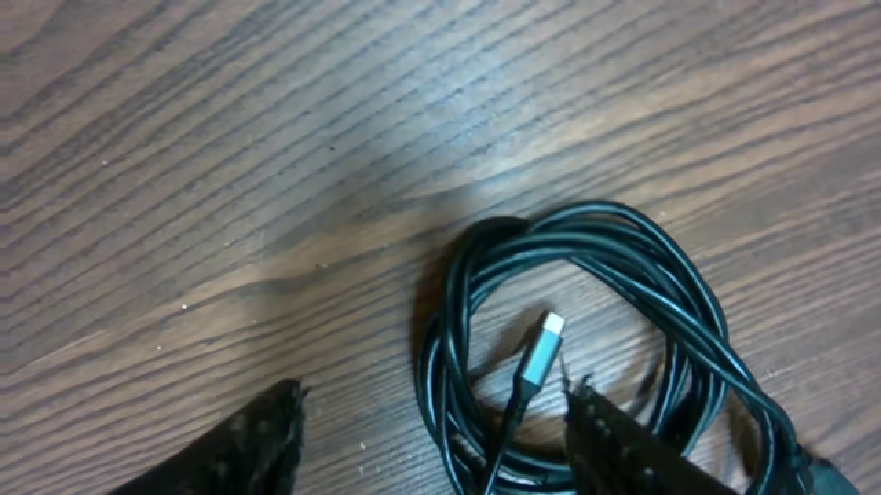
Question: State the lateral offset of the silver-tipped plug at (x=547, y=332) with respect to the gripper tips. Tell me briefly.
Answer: Approximately 4.0 cm to the right.

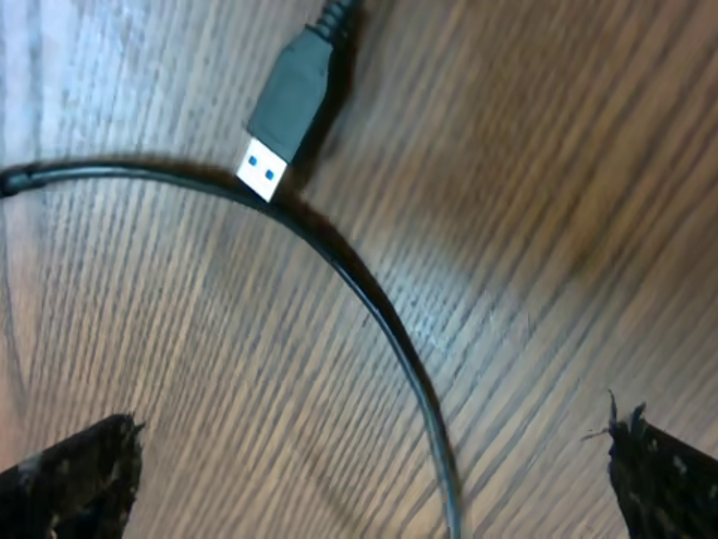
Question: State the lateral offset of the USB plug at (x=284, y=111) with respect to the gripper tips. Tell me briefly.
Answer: Approximately 2.2 cm to the left.

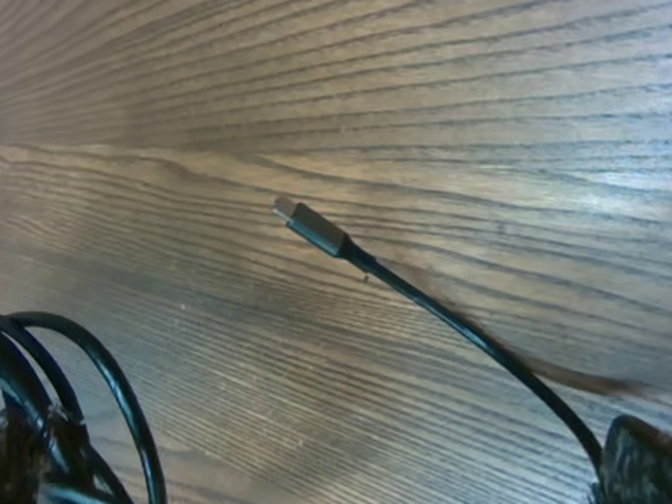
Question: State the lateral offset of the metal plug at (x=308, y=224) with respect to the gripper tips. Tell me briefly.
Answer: Approximately 1.0 cm to the left.

